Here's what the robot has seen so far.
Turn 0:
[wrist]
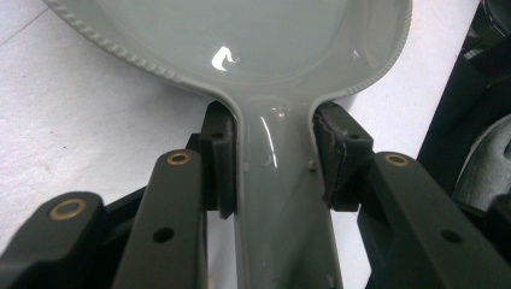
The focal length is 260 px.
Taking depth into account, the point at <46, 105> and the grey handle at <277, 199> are 99 mm apart.
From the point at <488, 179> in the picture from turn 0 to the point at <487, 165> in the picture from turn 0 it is 16 mm.
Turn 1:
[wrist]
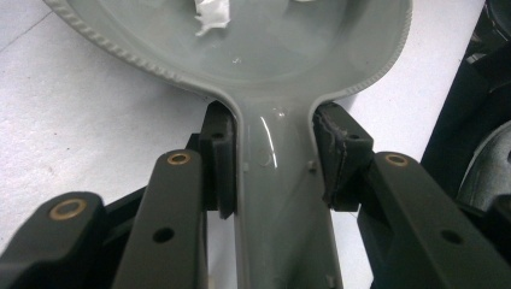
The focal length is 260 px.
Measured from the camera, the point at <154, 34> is 110 mm away.
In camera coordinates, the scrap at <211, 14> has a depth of 122 mm.
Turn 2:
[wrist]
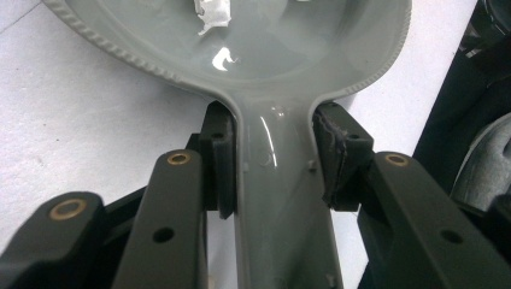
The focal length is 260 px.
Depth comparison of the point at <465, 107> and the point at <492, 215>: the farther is the point at <465, 107>.
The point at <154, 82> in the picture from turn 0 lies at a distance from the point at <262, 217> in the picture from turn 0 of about 79 mm.
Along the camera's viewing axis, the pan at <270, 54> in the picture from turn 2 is 135 mm out.
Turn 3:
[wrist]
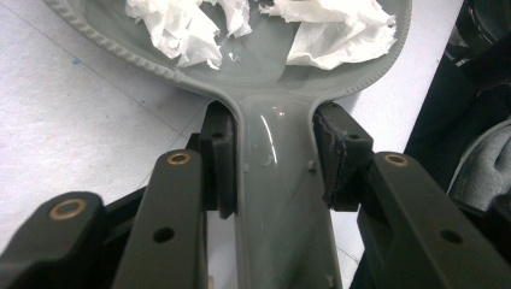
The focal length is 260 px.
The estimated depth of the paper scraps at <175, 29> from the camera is 104 mm.
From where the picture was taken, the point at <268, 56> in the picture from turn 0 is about 128 mm away.
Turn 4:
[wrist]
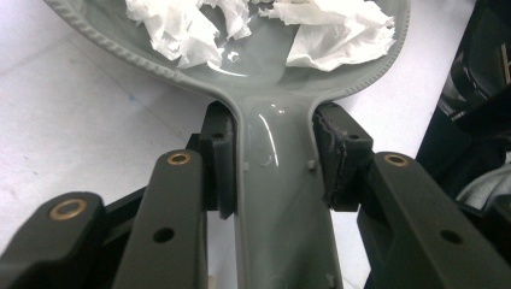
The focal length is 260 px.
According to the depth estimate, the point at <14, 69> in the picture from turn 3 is 96 mm from the camera.
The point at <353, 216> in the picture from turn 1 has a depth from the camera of 139 mm.
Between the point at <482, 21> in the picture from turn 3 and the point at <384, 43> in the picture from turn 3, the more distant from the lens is the point at <482, 21> in the picture from turn 3.
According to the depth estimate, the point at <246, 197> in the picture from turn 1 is 86 mm from the camera.
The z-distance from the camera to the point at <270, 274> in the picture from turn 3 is 74 mm.
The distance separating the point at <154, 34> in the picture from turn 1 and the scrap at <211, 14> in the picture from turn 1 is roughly 29 mm.
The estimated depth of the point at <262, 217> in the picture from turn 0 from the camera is 82 mm.
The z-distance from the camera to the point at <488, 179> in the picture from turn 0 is 257 mm.
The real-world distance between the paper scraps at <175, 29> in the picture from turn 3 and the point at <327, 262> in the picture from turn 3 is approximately 100 mm.
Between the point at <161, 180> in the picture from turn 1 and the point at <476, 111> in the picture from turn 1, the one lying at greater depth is the point at <476, 111> in the picture from turn 1.
